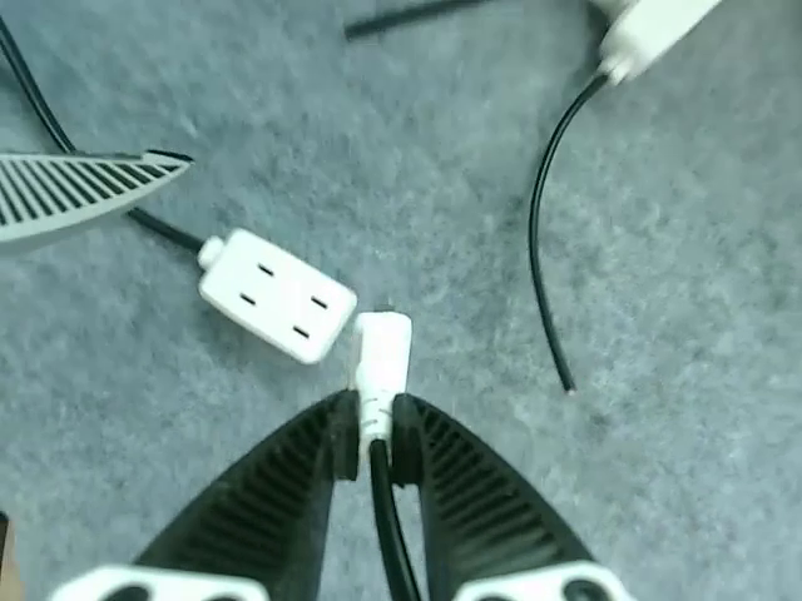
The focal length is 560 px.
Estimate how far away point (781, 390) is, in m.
0.225
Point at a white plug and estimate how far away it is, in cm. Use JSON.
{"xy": [263, 287], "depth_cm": 19.7}
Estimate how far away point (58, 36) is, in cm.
21.0
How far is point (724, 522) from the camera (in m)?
0.223
